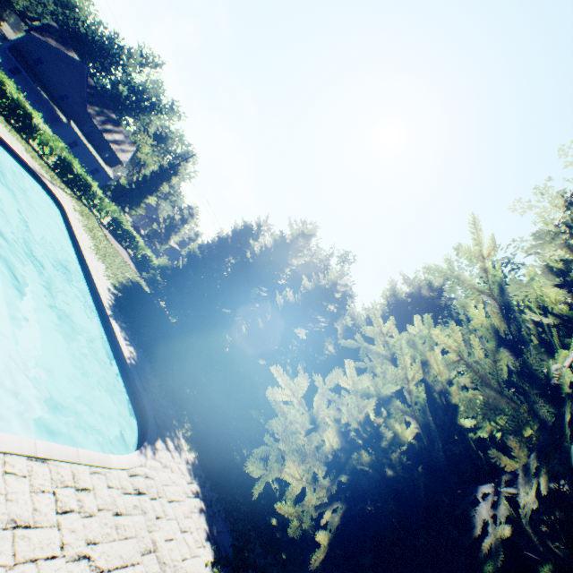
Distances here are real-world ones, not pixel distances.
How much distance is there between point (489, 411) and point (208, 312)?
1973cm

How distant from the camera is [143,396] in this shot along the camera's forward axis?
9.07 m

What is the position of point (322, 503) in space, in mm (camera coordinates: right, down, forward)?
(543, 3250, 4289)

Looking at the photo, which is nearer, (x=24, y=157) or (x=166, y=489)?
(x=166, y=489)

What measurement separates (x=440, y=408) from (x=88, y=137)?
67881 mm

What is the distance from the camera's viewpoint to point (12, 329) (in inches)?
385

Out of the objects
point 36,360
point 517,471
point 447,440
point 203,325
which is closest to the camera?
point 517,471

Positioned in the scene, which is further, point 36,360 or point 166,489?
point 36,360

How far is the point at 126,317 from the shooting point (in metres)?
13.5

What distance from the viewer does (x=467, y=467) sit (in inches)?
212

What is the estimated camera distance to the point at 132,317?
14.4m

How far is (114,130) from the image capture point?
5641 centimetres

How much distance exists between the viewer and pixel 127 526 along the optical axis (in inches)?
195

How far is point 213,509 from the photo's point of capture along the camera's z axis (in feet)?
26.6

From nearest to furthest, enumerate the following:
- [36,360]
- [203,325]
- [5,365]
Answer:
[5,365]
[36,360]
[203,325]

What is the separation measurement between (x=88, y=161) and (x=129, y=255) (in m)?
33.6

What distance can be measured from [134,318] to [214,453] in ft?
25.1

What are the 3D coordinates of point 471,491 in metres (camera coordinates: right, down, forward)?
(2.37, 2.64, 3.68)

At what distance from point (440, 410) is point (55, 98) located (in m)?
67.5

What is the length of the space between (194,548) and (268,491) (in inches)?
378

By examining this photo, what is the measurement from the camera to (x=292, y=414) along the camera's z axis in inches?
180

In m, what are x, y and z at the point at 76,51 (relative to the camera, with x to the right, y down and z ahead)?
(-40.46, -45.30, 55.22)

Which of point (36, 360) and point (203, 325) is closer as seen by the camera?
point (36, 360)
